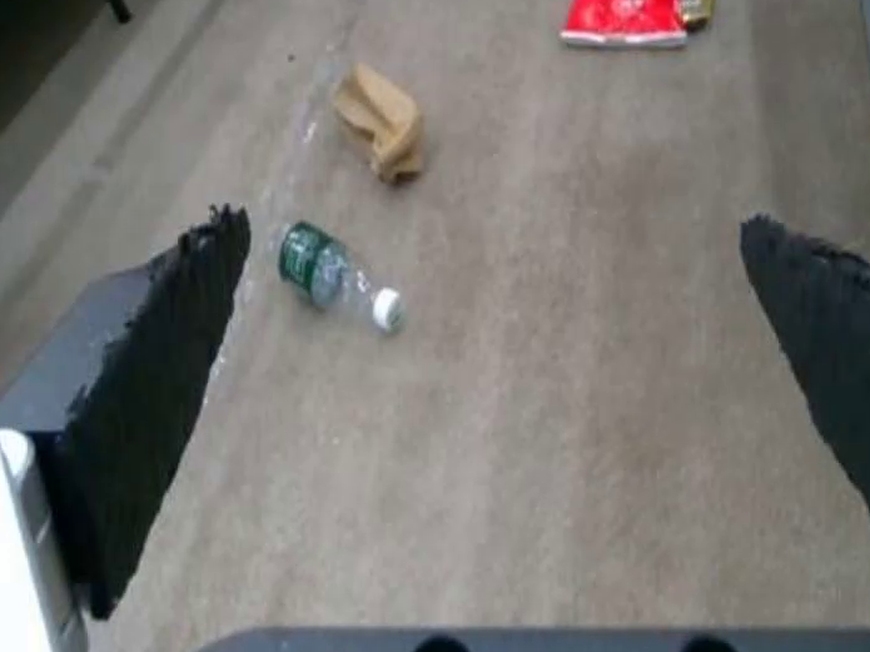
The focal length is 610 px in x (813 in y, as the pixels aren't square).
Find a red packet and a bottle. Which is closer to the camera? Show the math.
Red packet: at (625, 3), depth ≈ 84.0 cm
Bottle: at (317, 262), depth ≈ 67.0 cm
Compare the depths: 67.0 < 84.0
Closer: bottle
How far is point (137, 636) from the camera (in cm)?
55.3
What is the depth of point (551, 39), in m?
0.890
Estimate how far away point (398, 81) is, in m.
0.917
